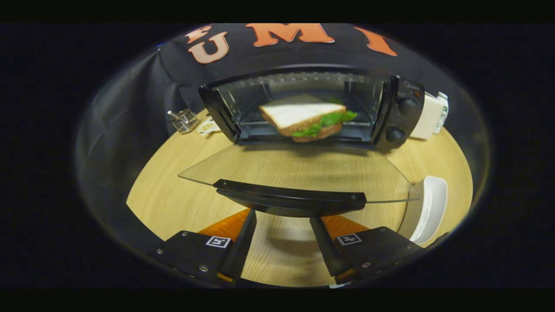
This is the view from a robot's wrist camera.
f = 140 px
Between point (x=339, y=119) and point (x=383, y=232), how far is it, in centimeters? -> Straight line: 17.2 cm.
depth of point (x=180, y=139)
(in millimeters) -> I'd estimate 499 mm.
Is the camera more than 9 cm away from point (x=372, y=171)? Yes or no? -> yes
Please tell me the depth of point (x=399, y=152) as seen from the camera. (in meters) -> 0.229 m, roughly.
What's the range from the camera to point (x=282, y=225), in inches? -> 8.2 in, roughly.
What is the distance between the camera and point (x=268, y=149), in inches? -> Close to 12.7 in.
